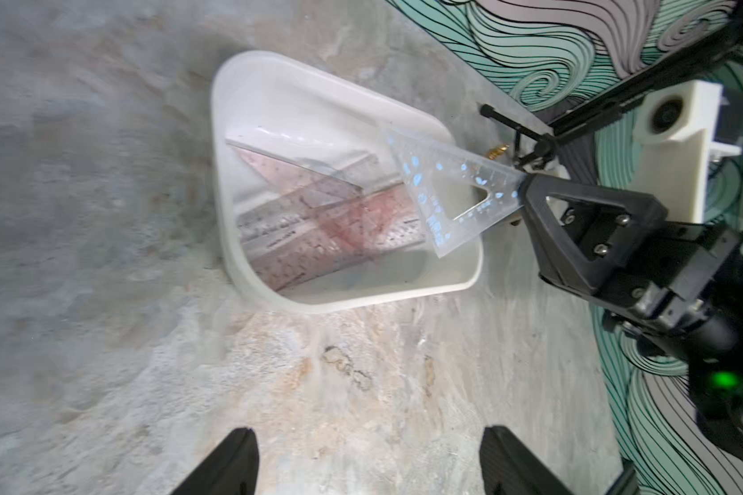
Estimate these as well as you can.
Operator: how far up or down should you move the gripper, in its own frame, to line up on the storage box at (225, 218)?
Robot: Up: 1.6in.
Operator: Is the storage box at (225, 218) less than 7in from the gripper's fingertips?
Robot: Yes.
